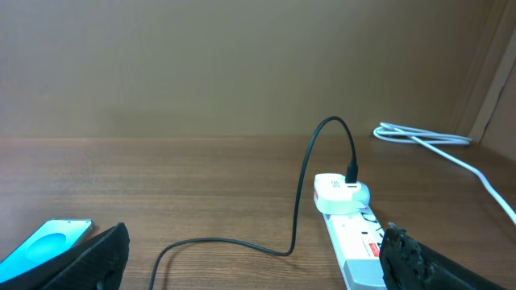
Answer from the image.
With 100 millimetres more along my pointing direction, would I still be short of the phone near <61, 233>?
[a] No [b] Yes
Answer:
b
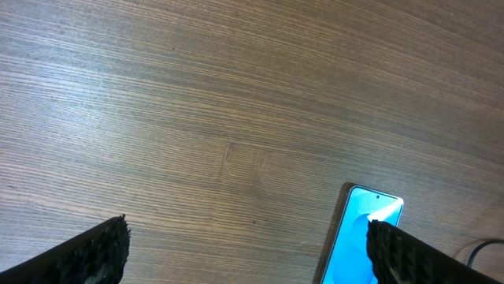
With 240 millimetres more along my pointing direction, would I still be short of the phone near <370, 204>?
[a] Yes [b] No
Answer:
b
